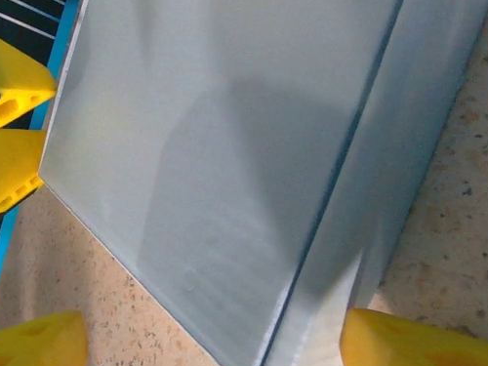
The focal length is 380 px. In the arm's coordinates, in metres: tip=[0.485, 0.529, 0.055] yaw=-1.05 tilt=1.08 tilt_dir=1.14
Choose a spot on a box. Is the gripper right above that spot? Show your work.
Box: pixel (225, 145)
Spot straight below the gripper: (221, 330)
Offset right in the picture ≈ 0.006 m
Offset up in the picture ≈ 0.047 m
Picture right, in the arm's axes = (cos(yaw), sin(yaw)) = (cos(-1.05), sin(-1.05)) = (0.498, -0.867)
Picture up, in the arm's axes = (-sin(yaw), cos(yaw)) = (0.867, 0.498)
Move = offset right × picture right + offset up × picture up = 0.006 × (0.498, -0.867) + 0.047 × (0.867, 0.498) = (0.044, 0.018) m
New position = tip + move = (0.485, 0.529) + (0.044, 0.018) = (0.529, 0.547) m
Length of the move = √(0.044² + 0.018²) = 0.048 m
Lined up (within 0.02 m)? 0.048 ≥ 0.02, so no
